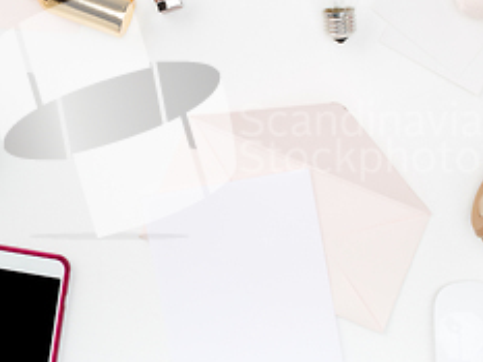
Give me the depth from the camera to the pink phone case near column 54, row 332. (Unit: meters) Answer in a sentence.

The camera sees the pink phone case near column 54, row 332 at a depth of 0.687 meters.

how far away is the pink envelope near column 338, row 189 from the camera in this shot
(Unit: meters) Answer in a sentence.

The estimated depth of the pink envelope near column 338, row 189 from the camera is 0.698 meters.

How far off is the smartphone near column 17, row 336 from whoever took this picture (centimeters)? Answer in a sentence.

The smartphone near column 17, row 336 sits 68.5 centimeters from the camera.

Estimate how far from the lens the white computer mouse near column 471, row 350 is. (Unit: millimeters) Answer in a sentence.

In this image, the depth of the white computer mouse near column 471, row 350 is roughly 683 millimeters.

